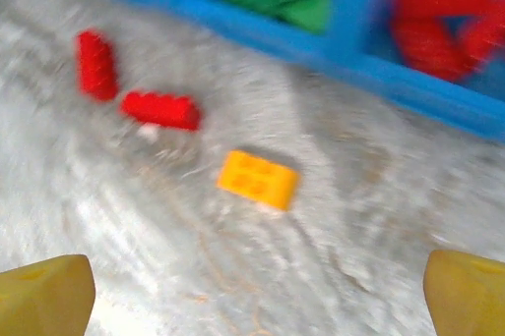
How wide should I open the fingers to get around the studded yellow brick at (252, 177)?
Options: 31 millimetres | 15 millimetres | 7 millimetres | 64 millimetres
Answer: 31 millimetres
What's the end-to-end length of the studded yellow brick at (252, 177)?
Options: 218 millimetres | 59 millimetres | 113 millimetres | 31 millimetres
Answer: 59 millimetres
Tell me how far into the scene the studded yellow brick at (252, 177) sits, measured from the camera.
Options: 151 millimetres | 39 millimetres | 297 millimetres | 76 millimetres
Answer: 297 millimetres
